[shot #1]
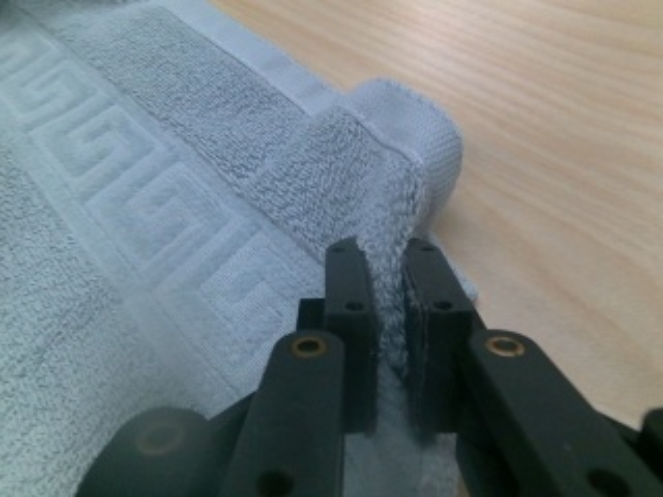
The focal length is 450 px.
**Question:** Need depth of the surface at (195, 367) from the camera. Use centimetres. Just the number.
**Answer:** 10.2

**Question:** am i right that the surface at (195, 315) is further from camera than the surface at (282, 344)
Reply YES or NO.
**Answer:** YES.

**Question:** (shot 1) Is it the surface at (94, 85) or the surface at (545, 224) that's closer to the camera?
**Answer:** surface at (545, 224)

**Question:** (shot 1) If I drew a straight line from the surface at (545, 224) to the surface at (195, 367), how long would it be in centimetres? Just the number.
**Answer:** 9.9

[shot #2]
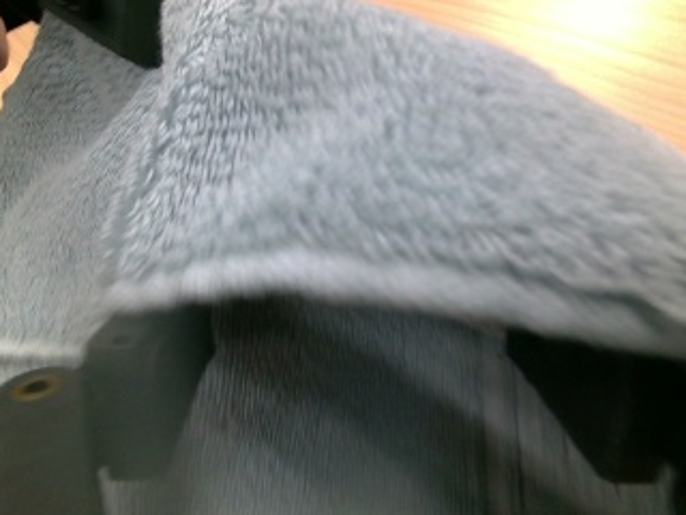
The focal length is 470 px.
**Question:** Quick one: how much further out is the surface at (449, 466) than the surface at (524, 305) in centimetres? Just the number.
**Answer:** 3.4

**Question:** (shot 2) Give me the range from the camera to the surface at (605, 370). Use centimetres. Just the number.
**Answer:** 8.1

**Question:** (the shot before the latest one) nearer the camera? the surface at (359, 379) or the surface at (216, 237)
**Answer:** surface at (359, 379)

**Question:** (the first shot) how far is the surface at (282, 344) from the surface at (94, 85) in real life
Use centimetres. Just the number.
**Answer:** 16.4

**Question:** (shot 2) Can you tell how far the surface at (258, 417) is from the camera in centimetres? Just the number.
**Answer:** 13.6

